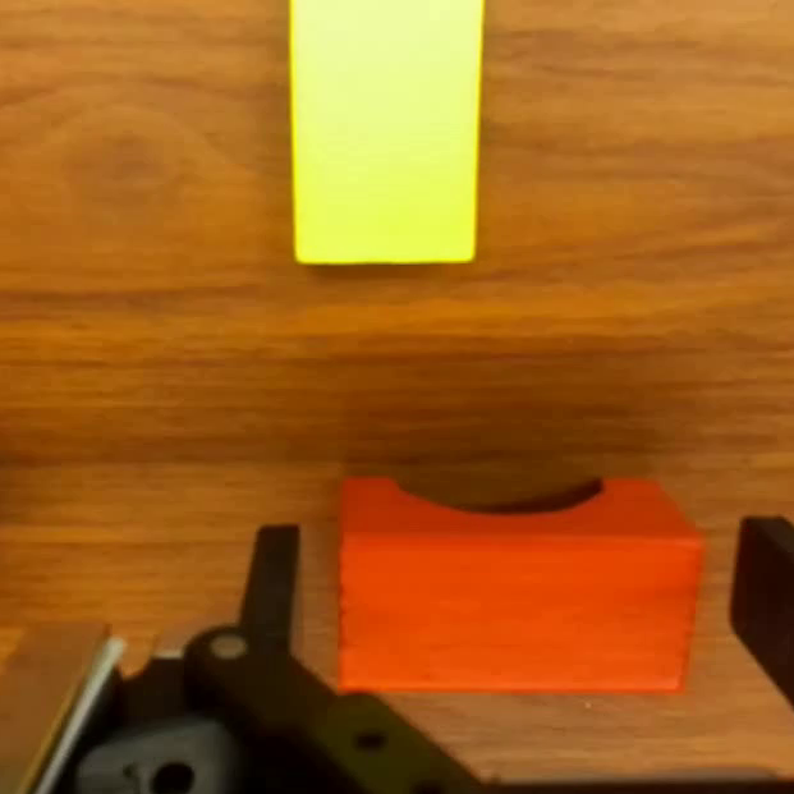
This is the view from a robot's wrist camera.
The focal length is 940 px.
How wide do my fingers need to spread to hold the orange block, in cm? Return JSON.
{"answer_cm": 3.1}

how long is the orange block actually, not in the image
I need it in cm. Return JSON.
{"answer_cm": 6.0}

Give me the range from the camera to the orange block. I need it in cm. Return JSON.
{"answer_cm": 16.0}

